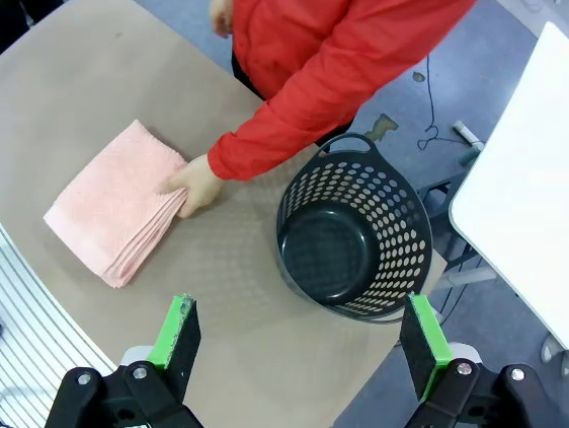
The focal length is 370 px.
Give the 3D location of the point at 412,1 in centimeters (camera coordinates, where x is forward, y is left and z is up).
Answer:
(39.3, -16.4, 27.1)

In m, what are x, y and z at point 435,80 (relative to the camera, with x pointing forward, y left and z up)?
(2.059, -0.949, 0.833)

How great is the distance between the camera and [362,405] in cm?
154.8

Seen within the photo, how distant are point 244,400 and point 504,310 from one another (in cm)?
173.3

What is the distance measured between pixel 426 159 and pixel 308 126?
60.69 inches

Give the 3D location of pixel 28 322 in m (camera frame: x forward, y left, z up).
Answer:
(0.702, 0.614, -0.261)

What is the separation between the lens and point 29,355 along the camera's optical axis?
68.2 centimetres

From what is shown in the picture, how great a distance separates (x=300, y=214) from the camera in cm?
71.8

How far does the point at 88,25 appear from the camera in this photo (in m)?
0.77

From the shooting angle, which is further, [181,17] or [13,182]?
[181,17]

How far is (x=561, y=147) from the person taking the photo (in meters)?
0.92

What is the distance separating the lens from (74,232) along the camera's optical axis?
1.918 ft

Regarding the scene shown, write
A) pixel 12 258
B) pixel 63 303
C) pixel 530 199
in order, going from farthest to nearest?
pixel 530 199 → pixel 12 258 → pixel 63 303

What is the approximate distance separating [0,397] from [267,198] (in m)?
0.85

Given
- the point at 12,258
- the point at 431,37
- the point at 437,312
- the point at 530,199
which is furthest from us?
the point at 437,312

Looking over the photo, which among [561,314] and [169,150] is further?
[561,314]

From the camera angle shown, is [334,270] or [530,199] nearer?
[334,270]

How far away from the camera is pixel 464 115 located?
2025 mm

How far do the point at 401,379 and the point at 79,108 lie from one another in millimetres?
1716

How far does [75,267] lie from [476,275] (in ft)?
3.69

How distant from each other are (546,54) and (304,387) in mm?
1398

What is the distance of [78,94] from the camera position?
0.72 metres

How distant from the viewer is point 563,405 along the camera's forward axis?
1648 mm
